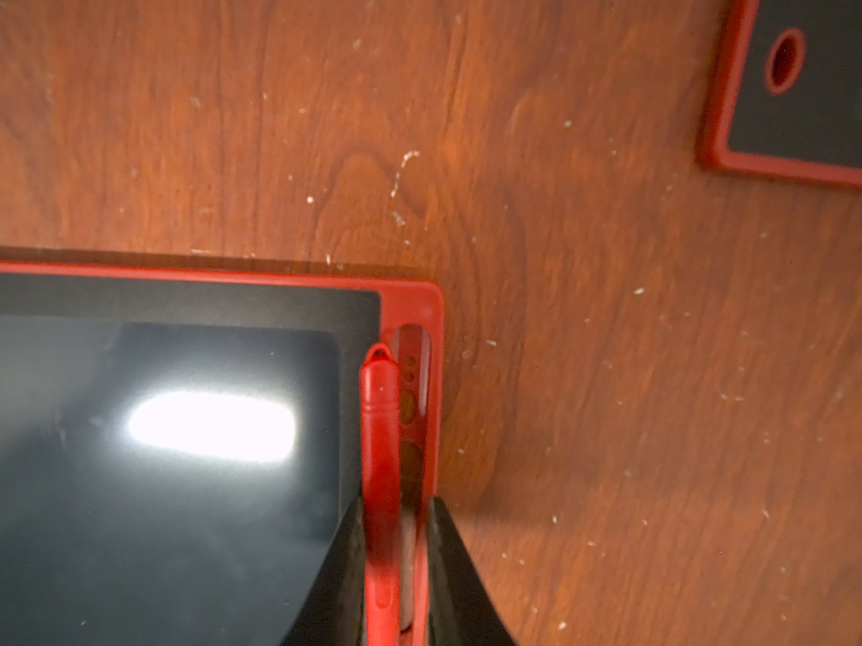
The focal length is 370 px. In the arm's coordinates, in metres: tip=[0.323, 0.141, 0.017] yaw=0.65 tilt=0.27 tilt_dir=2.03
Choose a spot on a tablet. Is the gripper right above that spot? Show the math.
Tablet: pixel (127, 453)
Where the gripper would land: (403, 513)
Offset right in the picture ≈ -0.071 m
Offset up in the picture ≈ 0.017 m
Picture right, in the arm's axes = (cos(yaw), sin(yaw)) = (cos(0.65), sin(0.65)) = (0.796, 0.605)
Picture up, in the arm's axes = (-sin(yaw), cos(yaw)) = (-0.605, 0.796)
Move = offset right * picture right + offset up * picture up = -0.071 * (0.796, 0.605) + 0.017 * (-0.605, 0.796) = (-0.067, -0.029) m
New position = tip + move = (0.323, 0.141) + (-0.067, -0.029) = (0.256, 0.112) m
Length of the move = sqrt((-0.067)^2 + (-0.029)^2) = 0.073 m
Lined up (within 0.02 m)? 0.073 >= 0.02, so no
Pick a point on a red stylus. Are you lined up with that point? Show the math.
Red stylus: pixel (381, 467)
Where the gripper would land: (403, 513)
Offset right in the picture ≈ -0.005 m
Offset up in the picture ≈ 0.019 m
Picture right, in the arm's axes = (cos(yaw), sin(yaw)) = (cos(0.65), sin(0.65)) = (0.796, 0.605)
Picture up, in the arm's axes = (-sin(yaw), cos(yaw)) = (-0.605, 0.796)
Move = offset right * picture right + offset up * picture up = -0.005 * (0.796, 0.605) + 0.019 * (-0.605, 0.796) = (-0.015, 0.012) m
New position = tip + move = (0.323, 0.141) + (-0.015, 0.012) = (0.308, 0.153) m
Length of the move = sqrt((-0.015)^2 + 0.012^2) = 0.019 m
Lined up (within 0.02 m)? 0.019 < 0.02, so yes
